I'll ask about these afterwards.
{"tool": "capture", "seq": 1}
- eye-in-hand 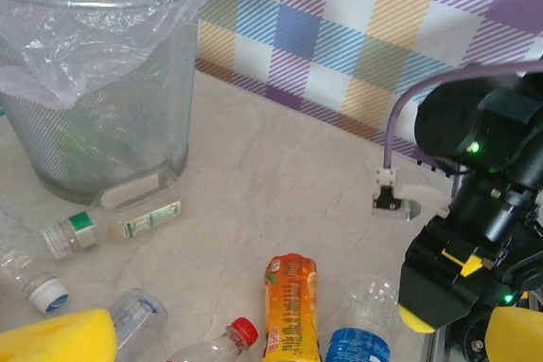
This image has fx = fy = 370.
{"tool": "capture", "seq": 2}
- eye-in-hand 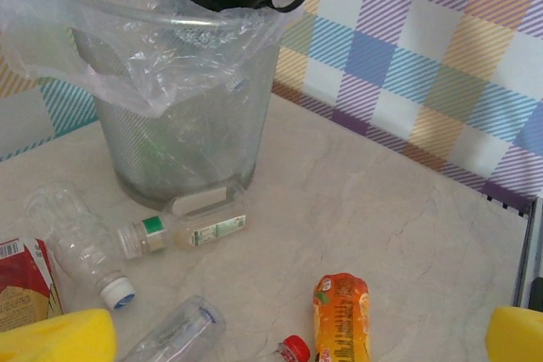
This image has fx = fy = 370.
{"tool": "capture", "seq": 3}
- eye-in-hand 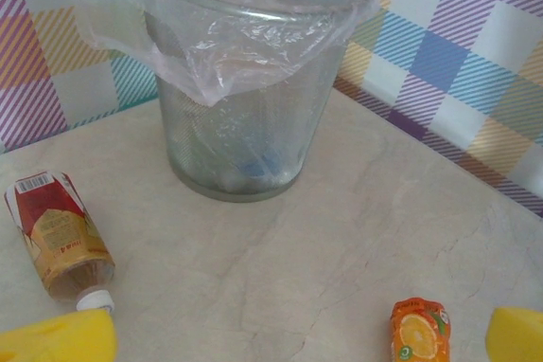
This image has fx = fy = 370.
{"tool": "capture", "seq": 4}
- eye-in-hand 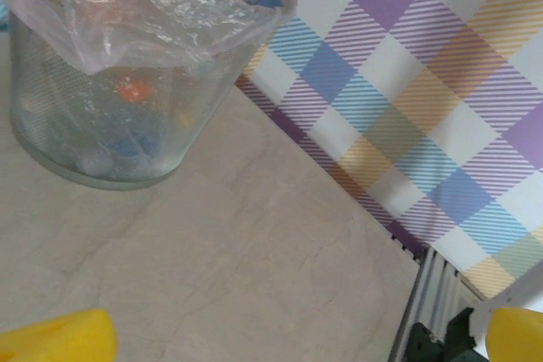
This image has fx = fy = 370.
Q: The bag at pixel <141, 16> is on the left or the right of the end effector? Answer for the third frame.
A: left
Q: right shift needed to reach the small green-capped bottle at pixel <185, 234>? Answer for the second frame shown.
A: no
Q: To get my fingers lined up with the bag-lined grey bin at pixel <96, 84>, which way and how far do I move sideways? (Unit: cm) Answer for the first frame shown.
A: 18.8 centimetres to the left
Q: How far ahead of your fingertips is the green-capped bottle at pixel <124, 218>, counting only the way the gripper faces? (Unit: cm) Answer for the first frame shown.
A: 31.7 centimetres
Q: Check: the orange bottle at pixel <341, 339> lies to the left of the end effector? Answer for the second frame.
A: no
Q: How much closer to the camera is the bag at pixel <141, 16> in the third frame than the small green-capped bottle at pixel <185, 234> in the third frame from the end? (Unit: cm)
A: 12.3 centimetres
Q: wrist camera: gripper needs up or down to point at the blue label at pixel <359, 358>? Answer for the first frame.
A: down
